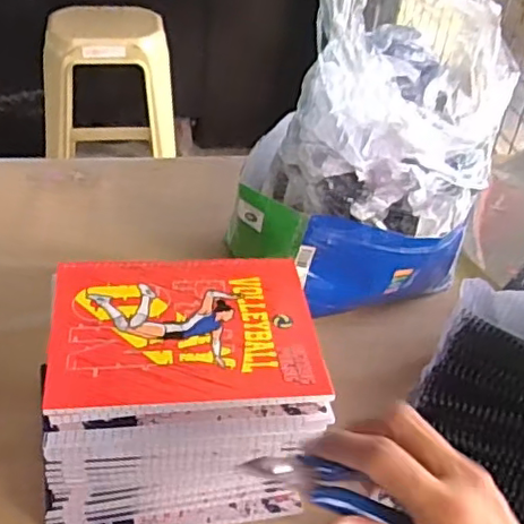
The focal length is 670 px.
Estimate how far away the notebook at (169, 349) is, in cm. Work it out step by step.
Edge pixels: (47, 348), (315, 328)
True size ≈ 20.3 cm
Size in pixels = sqrt((315 - 47)^2 + (348 - 328)^2) = 269 px
Depth = focal length * true size / size in pixels = 670 * 20.3 / 269 = 50.6 cm
